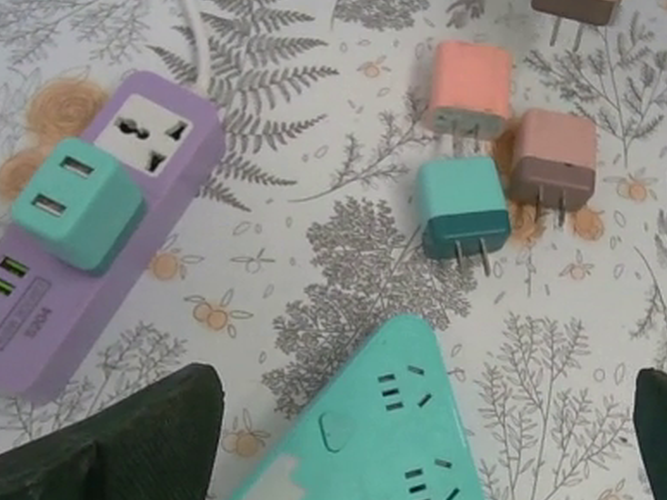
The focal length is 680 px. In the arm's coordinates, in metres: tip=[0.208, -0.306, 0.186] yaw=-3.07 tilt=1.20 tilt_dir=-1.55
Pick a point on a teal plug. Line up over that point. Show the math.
Teal plug: pixel (83, 204)
Going straight down, the gripper lands at: (381, 449)
Error right in the picture ≈ -0.117 m
Error up in the picture ≈ 0.084 m
Picture right, in the arm's axes = (cos(yaw), sin(yaw)) = (cos(-3.07), sin(-3.07)) = (-0.997, -0.072)
Picture up, in the arm's axes = (-sin(yaw), cos(yaw)) = (0.072, -0.997)
Move = error right · picture right + error up · picture up = -0.117 · (-0.997, -0.072) + 0.084 · (0.072, -0.997) = (0.123, -0.075) m
Goal = tip + move = (0.208, -0.306) + (0.123, -0.075) = (0.331, -0.381) m
Distance to move = √(0.123² + (-0.075)²) = 0.144 m
Lined up already (within 0.02 m)? 0.144 ≥ 0.02, so no
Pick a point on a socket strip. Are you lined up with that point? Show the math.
Socket strip: pixel (24, 319)
Going straight down, the gripper lands at: (381, 449)
Error right in the picture ≈ -0.151 m
Error up in the picture ≈ 0.050 m
Picture right, in the arm's axes = (cos(yaw), sin(yaw)) = (cos(-3.07), sin(-3.07)) = (-0.997, -0.072)
Picture up, in the arm's axes = (-sin(yaw), cos(yaw)) = (0.072, -0.997)
Move = error right · picture right + error up · picture up = -0.151 · (-0.997, -0.072) + 0.050 · (0.072, -0.997) = (0.154, -0.039) m
Goal = tip + move = (0.208, -0.306) + (0.154, -0.039) = (0.362, -0.345) m
Distance to move = √(0.154² + (-0.039)²) = 0.159 m
Lined up (within 0.02 m)? 0.159 ≥ 0.02, so no
